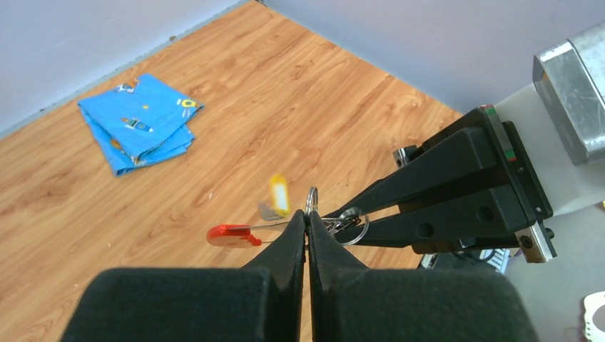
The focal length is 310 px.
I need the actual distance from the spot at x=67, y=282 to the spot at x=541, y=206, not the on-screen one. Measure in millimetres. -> Around 549 millimetres.
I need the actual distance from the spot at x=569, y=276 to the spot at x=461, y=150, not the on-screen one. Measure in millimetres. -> Around 592 millimetres.
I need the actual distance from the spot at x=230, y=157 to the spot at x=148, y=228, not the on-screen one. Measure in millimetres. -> Around 183 millimetres.
